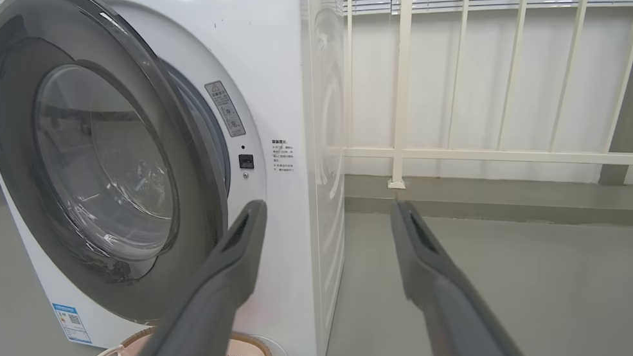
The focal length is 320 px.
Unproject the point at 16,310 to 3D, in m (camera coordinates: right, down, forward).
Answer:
(-0.856, 0.378, 0.864)

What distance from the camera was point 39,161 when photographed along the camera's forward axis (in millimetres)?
539

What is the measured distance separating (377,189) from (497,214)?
0.484m

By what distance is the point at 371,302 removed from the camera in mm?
851

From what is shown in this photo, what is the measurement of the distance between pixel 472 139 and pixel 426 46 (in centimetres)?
43.8

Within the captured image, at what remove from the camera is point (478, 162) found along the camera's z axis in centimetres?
143.8

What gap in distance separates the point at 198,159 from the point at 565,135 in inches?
58.79

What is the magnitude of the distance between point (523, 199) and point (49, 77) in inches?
57.94

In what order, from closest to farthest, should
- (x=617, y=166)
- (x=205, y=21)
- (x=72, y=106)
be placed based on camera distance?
(x=205, y=21)
(x=72, y=106)
(x=617, y=166)

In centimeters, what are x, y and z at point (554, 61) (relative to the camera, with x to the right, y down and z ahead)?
(92.5, -45.4, 121.0)

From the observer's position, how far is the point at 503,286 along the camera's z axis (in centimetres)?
88.9

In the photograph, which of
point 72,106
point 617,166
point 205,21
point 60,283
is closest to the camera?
point 205,21

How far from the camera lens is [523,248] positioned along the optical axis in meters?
1.067

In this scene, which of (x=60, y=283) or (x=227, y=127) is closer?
(x=227, y=127)

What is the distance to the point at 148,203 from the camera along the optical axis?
0.573 metres

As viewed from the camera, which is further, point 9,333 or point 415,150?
point 415,150

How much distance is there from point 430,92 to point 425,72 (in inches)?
3.24

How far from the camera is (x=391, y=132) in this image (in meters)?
1.433

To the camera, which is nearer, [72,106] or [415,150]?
[72,106]

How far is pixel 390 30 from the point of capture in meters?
1.316

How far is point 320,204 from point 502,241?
88.8 centimetres

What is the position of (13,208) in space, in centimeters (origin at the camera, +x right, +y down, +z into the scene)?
(-59.1, 5.9, 60.1)

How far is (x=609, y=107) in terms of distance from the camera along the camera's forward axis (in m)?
1.219
